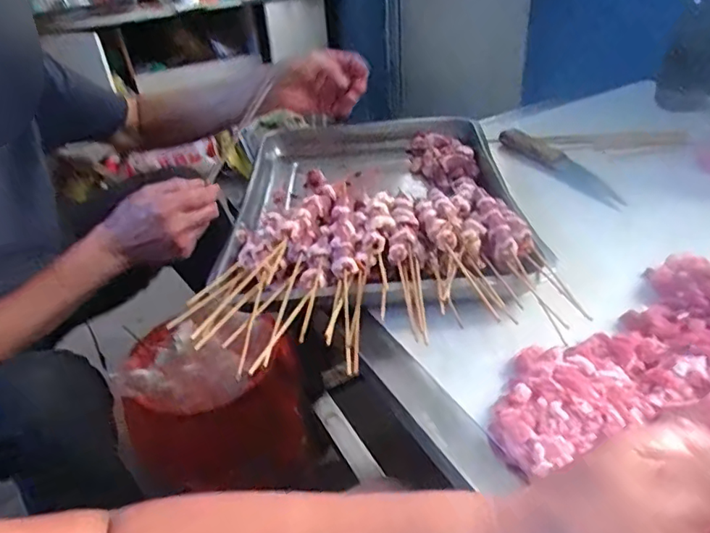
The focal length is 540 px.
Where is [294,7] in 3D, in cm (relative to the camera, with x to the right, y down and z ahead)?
(-20.6, -88.2, 185.2)

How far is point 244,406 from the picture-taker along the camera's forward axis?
814 mm

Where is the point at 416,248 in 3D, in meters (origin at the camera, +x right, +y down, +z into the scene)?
(0.059, -0.017, 0.525)

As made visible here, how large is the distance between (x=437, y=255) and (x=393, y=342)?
0.10m

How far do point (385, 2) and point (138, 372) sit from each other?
1693mm

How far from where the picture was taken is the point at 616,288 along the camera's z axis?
26.09 inches

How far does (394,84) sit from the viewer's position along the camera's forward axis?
7.252ft

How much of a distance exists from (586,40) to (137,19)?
119.1cm

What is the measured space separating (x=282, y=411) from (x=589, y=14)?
1177 millimetres

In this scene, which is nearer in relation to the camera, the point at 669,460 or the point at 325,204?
the point at 669,460

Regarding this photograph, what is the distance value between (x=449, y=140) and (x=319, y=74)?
0.720 feet

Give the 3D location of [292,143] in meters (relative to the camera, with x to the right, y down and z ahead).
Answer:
(-0.092, -0.181, 0.796)

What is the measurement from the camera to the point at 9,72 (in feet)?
1.88

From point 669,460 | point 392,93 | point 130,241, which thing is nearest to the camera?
point 669,460

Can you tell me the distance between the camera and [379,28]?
2091 millimetres

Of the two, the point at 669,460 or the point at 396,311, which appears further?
the point at 396,311

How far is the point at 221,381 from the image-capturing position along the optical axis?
31.79 inches

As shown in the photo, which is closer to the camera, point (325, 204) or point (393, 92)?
point (325, 204)

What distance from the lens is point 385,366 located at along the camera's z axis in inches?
20.82

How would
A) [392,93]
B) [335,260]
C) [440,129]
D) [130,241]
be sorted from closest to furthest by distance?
1. [335,260]
2. [130,241]
3. [440,129]
4. [392,93]

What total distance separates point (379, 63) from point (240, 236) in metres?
1.74

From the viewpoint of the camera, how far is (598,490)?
20.1cm

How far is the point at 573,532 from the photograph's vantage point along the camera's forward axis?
0.651ft
